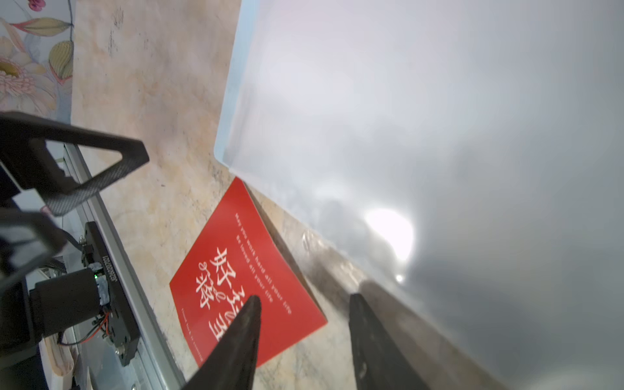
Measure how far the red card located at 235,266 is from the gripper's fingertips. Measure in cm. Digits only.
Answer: 6
